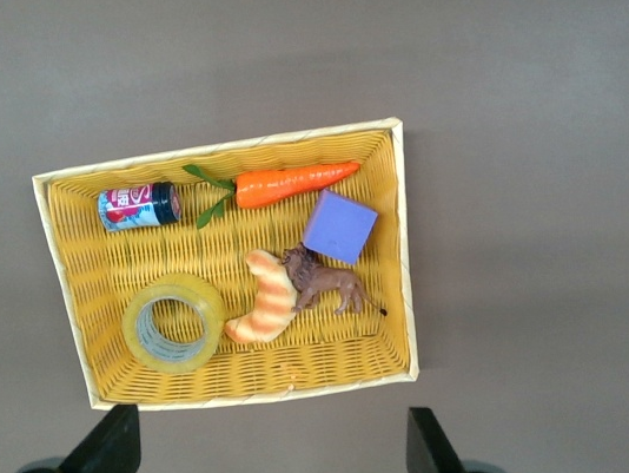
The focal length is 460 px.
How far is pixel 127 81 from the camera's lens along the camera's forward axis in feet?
1.707

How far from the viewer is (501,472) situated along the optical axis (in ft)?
1.992

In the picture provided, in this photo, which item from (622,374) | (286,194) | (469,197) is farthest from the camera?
(622,374)

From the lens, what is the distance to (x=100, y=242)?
543 millimetres

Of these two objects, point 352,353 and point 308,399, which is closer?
point 352,353

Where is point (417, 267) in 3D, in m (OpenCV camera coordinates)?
(0.126, 0.038, 0.558)

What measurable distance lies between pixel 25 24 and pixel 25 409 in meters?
0.478

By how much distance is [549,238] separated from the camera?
1.817 feet

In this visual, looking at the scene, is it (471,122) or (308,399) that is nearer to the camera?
(471,122)

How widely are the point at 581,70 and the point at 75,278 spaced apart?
62.0 centimetres

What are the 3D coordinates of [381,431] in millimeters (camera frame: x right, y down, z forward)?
(88, 258, 596)

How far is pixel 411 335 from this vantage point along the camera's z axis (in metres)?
0.503

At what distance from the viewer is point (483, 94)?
0.526m

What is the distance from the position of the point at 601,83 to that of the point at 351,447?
0.539 metres

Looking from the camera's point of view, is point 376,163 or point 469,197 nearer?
point 376,163

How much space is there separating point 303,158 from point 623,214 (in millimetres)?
391

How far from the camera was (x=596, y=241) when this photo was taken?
0.555 meters

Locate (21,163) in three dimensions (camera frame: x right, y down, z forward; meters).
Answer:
(-0.347, -0.087, 0.534)

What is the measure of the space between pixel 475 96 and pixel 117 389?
0.548m

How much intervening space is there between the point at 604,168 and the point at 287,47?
395 millimetres

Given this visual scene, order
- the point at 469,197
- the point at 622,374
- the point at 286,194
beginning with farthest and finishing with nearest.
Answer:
the point at 622,374
the point at 469,197
the point at 286,194

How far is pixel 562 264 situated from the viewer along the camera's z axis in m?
0.559

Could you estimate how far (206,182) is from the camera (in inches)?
21.05
